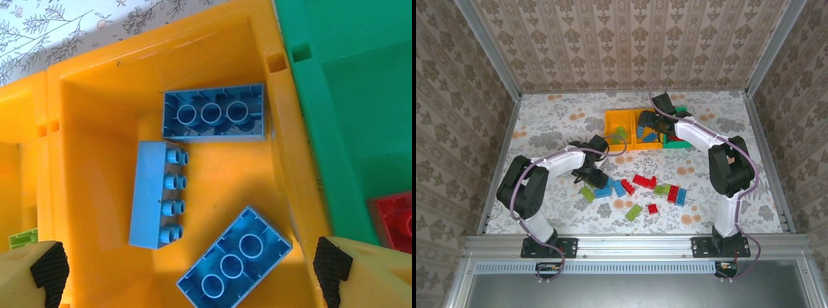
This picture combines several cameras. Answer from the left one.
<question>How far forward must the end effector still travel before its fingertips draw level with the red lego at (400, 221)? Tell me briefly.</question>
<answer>Looks like 0.036 metres.</answer>
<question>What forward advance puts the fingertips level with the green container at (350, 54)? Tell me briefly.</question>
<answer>Still 0.109 metres.</answer>
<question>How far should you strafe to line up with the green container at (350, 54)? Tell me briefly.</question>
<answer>Just about 0.097 metres to the right.</answer>
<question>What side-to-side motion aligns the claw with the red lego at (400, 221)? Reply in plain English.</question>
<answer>Roughly 0.099 metres to the right for the red lego at (400, 221).</answer>
